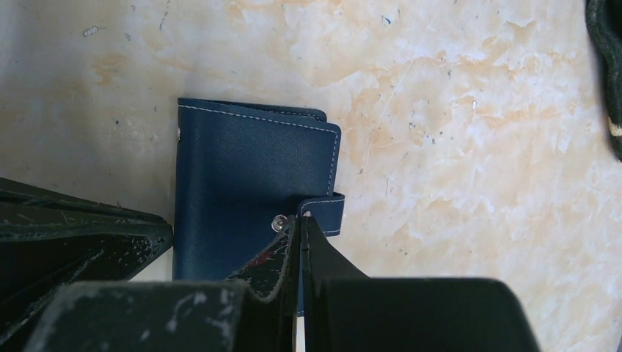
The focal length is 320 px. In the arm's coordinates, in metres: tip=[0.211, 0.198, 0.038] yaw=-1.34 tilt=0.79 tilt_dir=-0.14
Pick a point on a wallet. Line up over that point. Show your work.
Wallet: pixel (257, 150)
Going straight down, the gripper lands at: (294, 214)
Gap right in the picture ≈ -0.019 m
Gap up in the picture ≈ 0.032 m
Picture right, in the arm's axes = (cos(yaw), sin(yaw)) = (cos(-1.34), sin(-1.34)) = (0.229, -0.973)
Picture up, in the arm's axes = (-sin(yaw), cos(yaw)) = (0.973, 0.229)
Move = gap right · picture right + gap up · picture up = -0.019 · (0.229, -0.973) + 0.032 · (0.973, 0.229) = (0.027, 0.026) m
Goal = tip + move = (0.211, 0.198) + (0.027, 0.026) = (0.238, 0.224) m
Distance to move = √(0.027² + 0.026²) = 0.037 m
Already lined up (within 0.02 m)? 0.037 ≥ 0.02, so no
